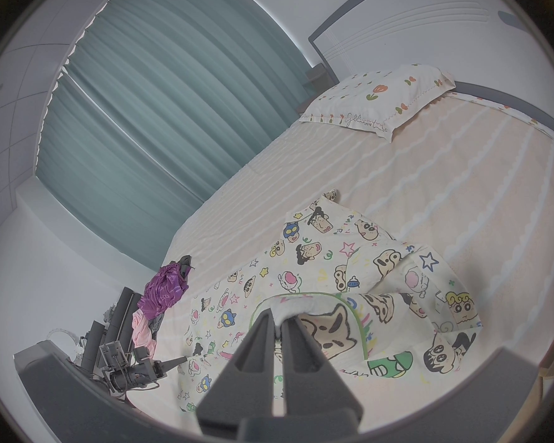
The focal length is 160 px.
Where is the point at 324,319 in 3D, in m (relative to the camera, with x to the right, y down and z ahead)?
(0.029, 0.059, 0.087)

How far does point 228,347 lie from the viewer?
27.7cm

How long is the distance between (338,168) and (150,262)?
2.733 metres

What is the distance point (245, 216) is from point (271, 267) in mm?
316

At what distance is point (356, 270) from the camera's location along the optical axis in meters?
0.220

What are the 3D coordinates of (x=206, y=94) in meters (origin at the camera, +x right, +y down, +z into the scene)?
(-0.586, -1.077, 1.084)

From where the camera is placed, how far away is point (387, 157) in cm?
32.8

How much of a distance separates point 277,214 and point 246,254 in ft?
0.485

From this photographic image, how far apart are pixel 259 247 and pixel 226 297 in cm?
16.4

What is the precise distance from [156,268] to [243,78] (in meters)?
2.721

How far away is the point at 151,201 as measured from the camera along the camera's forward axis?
1.513 m

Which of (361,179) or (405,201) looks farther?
(361,179)

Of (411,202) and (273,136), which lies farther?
(273,136)

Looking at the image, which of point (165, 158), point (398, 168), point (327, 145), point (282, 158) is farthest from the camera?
point (165, 158)

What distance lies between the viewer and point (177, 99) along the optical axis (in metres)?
1.042

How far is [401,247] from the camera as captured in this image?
0.604 feet

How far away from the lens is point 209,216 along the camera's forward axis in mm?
987

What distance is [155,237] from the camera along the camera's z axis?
70.26 inches

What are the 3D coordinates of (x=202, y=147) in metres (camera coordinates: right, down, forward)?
(-0.688, -0.685, 1.339)

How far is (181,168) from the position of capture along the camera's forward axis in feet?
4.609

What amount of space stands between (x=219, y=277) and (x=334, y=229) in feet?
1.232

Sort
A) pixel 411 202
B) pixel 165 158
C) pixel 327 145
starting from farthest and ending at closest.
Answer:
pixel 165 158
pixel 327 145
pixel 411 202

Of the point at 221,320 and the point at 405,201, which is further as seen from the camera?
the point at 221,320
